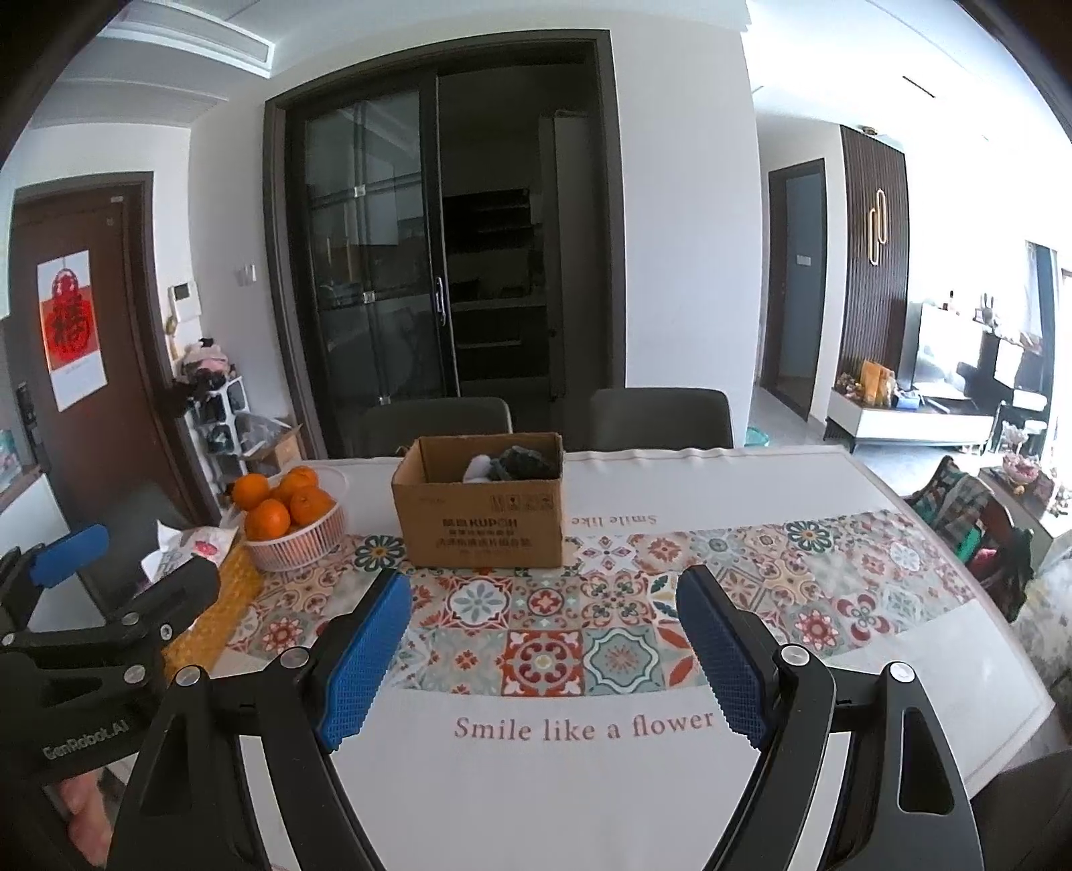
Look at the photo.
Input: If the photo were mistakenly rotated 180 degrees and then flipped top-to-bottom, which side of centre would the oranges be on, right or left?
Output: Right
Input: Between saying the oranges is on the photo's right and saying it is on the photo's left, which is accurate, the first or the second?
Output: The second
